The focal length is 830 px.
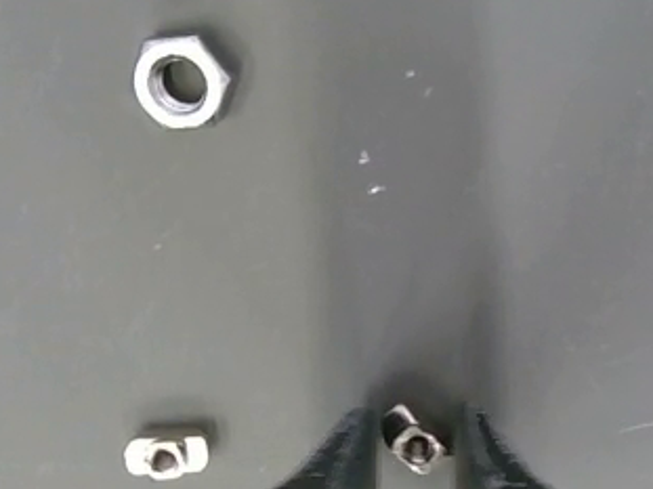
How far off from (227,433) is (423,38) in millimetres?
79

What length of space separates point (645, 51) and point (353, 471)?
7.5 centimetres

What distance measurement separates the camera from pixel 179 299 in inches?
5.69

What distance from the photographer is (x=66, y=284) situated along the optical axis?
0.146 metres

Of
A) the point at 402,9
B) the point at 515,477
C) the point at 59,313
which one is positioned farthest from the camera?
the point at 59,313

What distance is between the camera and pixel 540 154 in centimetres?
12.8

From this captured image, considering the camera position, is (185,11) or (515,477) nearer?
(515,477)

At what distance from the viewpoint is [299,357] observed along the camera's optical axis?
0.146 meters

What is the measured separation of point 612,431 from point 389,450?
4.1cm

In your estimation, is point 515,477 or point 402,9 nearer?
point 515,477

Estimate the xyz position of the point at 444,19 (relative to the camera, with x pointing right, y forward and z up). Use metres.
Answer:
(0.018, 0.123, 0.033)

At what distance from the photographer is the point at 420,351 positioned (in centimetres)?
14.3

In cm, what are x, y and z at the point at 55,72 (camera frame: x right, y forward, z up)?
(-4.1, 13.3, 2.6)

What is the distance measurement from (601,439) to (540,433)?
1.1 cm

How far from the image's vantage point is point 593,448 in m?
0.145

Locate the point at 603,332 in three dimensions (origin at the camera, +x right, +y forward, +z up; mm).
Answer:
(48, 137, -15)

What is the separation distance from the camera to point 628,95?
0.404 ft

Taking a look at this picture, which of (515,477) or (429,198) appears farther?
(429,198)

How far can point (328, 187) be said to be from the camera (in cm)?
13.4

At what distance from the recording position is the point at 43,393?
0.155m

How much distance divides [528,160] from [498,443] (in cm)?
4.5

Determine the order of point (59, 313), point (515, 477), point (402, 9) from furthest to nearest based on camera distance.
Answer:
1. point (59, 313)
2. point (402, 9)
3. point (515, 477)

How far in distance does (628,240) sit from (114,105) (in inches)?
3.33
